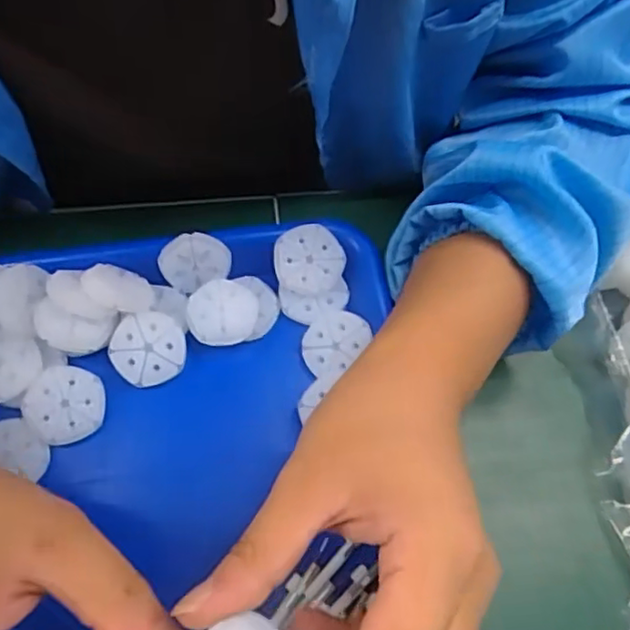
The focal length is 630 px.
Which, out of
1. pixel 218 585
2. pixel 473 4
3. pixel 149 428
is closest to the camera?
pixel 218 585

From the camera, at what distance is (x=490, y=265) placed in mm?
286

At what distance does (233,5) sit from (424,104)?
0.110 metres

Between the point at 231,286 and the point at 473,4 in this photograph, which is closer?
the point at 473,4

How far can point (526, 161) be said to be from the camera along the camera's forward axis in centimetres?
28.7

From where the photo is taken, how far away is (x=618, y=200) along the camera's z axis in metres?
0.296

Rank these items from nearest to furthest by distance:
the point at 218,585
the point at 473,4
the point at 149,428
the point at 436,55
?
1. the point at 218,585
2. the point at 473,4
3. the point at 436,55
4. the point at 149,428

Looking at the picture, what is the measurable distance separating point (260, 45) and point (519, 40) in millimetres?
130

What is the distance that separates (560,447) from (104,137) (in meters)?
0.305

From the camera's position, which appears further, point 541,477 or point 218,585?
point 541,477

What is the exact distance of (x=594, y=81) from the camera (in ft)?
0.993

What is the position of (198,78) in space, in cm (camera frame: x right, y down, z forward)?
(-6.3, -12.9, 34.2)

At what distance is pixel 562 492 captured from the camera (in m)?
0.335

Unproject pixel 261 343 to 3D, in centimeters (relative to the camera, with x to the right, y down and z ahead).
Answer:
(-3.0, 1.6, 35.1)

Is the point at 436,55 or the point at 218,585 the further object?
the point at 436,55

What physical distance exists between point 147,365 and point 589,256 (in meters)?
0.224

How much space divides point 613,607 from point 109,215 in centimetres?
35.1

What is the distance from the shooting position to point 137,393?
34.3 centimetres

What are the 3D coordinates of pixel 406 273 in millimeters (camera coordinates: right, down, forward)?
(48, -22, 332)

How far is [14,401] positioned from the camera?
0.314m

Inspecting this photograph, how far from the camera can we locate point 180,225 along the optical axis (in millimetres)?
398

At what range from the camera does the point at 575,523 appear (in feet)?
1.065

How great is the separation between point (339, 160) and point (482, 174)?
9.1cm
